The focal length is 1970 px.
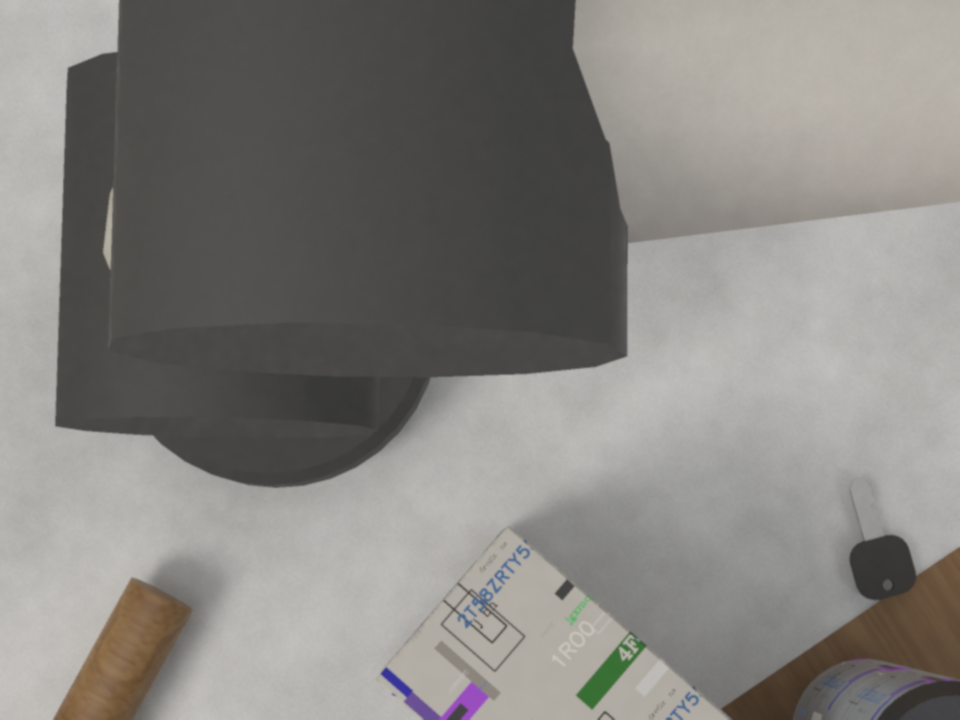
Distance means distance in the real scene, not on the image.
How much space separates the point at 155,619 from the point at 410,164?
1.374 feet

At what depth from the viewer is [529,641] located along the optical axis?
616 millimetres

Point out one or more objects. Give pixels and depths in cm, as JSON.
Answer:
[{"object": "key", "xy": [878, 552], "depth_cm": 71.0}]

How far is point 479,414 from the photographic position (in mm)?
718

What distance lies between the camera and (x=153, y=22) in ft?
1.033

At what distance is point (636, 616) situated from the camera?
711mm

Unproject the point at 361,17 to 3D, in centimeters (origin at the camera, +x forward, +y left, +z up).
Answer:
(29.9, 1.8, 5.2)

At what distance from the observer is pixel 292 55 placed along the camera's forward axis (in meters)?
0.298

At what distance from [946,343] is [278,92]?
1.541 feet

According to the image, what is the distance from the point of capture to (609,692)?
2.017ft

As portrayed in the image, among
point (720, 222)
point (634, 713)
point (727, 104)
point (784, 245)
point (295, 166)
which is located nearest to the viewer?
point (295, 166)

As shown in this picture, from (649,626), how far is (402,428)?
4.49 inches

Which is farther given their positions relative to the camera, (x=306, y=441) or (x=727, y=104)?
(x=306, y=441)

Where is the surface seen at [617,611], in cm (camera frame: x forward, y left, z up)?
(71.1, -5.0, -9.1)

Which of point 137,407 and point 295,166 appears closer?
point 295,166

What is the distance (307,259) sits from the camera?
0.968ft

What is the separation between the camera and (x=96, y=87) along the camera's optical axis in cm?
51.7

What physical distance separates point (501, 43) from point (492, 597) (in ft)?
1.103
